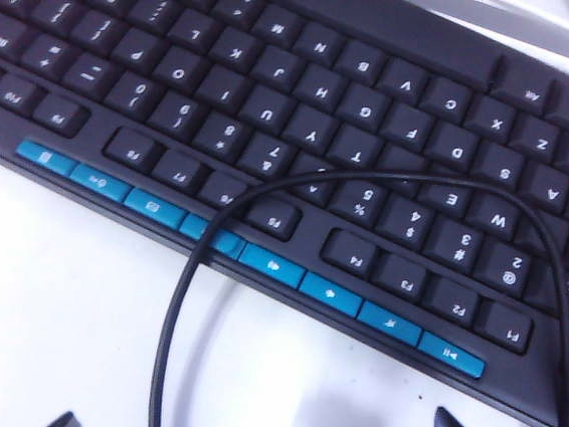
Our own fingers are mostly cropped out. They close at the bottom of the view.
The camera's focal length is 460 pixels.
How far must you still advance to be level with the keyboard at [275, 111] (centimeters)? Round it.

11 centimeters

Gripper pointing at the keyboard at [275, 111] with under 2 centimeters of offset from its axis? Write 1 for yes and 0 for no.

0

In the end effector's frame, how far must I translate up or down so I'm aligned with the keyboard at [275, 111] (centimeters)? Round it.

up by 3 centimeters

